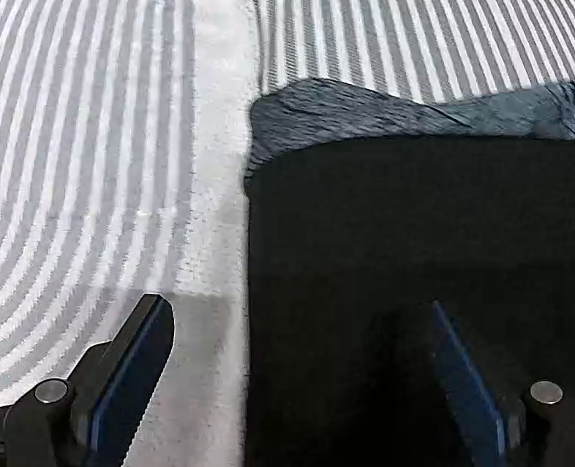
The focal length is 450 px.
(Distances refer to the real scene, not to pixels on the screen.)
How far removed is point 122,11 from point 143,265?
0.166 m

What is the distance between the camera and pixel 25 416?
6.6cm

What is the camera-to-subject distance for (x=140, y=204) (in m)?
0.223

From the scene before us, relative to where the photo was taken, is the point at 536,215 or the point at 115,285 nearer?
the point at 536,215

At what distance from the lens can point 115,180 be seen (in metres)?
0.223

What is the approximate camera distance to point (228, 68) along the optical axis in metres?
0.260

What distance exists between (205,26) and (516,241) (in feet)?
0.735

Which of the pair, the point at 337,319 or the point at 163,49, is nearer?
the point at 337,319

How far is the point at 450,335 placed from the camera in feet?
0.294

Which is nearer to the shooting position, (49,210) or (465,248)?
(465,248)

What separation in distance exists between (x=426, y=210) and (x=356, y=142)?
0.036 m

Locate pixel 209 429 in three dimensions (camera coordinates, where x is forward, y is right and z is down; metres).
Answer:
(0.204, -0.038, 0.096)

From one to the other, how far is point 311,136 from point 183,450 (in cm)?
15.8

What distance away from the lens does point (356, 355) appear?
147 millimetres

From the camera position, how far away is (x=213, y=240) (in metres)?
0.228

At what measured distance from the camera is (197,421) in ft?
0.667

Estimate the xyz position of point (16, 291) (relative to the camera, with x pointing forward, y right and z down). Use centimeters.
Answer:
(19.9, -13.7, 3.3)

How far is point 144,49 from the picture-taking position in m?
0.248

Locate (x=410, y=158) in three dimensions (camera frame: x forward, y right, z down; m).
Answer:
(0.162, 0.046, -0.027)

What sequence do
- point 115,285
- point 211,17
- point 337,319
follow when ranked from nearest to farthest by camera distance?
1. point 337,319
2. point 115,285
3. point 211,17

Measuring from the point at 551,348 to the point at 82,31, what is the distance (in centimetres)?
29.7

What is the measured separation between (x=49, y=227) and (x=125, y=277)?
0.161ft

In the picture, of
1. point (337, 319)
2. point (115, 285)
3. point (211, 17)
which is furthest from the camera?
point (211, 17)
